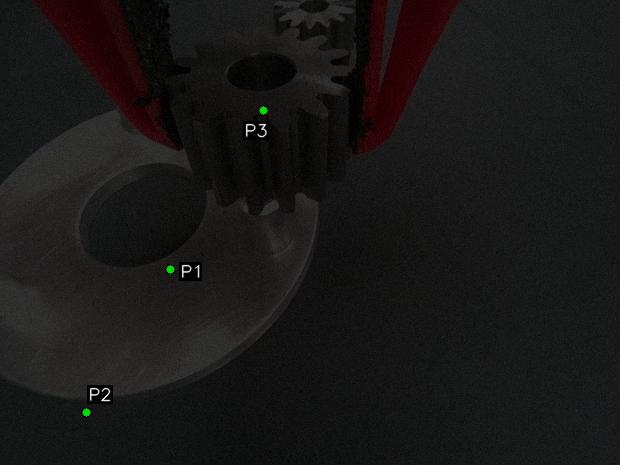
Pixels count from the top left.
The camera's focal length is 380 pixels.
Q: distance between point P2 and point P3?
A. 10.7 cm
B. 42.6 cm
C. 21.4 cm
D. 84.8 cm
A. 10.7 cm

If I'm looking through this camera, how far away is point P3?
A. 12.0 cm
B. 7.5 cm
B. 7.5 cm

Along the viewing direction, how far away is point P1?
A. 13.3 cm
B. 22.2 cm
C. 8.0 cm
A. 13.3 cm

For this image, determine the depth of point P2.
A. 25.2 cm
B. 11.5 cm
B. 11.5 cm

